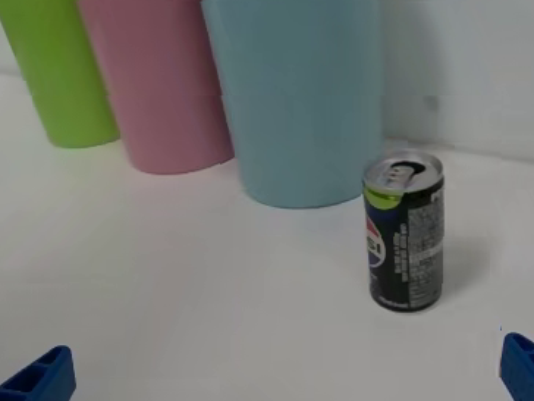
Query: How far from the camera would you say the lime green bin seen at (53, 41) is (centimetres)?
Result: Approximately 64.7cm
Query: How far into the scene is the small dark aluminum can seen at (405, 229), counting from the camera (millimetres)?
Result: Approximately 364mm
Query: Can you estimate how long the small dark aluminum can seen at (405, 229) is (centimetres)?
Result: Approximately 11.2cm
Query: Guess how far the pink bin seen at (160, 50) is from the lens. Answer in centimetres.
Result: Approximately 55.1cm
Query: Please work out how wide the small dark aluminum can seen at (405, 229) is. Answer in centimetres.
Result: Approximately 5.0cm
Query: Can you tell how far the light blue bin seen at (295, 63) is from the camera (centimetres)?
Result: Approximately 46.1cm
